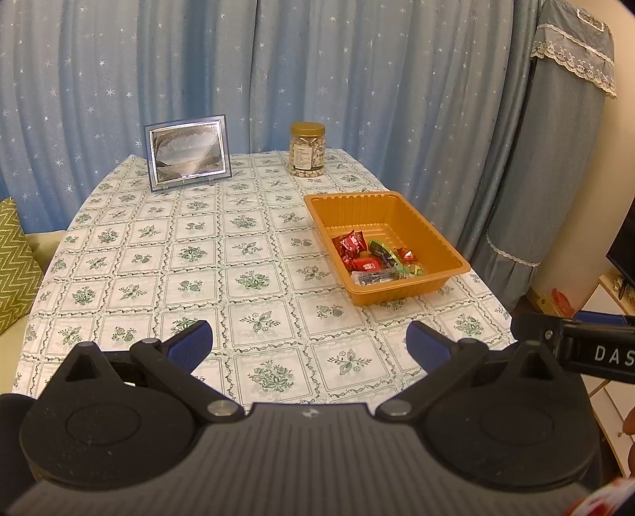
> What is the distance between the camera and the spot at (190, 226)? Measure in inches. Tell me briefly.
Measured from the camera, the spot at (190, 226) is 22.4 inches away.
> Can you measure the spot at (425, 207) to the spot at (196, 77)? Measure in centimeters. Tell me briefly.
The distance from the spot at (425, 207) to the spot at (196, 77) is 122.4 centimeters.
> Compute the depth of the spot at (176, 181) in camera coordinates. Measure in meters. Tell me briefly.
The estimated depth of the spot at (176, 181) from the camera is 0.684 meters.
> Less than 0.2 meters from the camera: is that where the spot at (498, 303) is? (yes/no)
no
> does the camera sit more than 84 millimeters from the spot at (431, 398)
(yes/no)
no
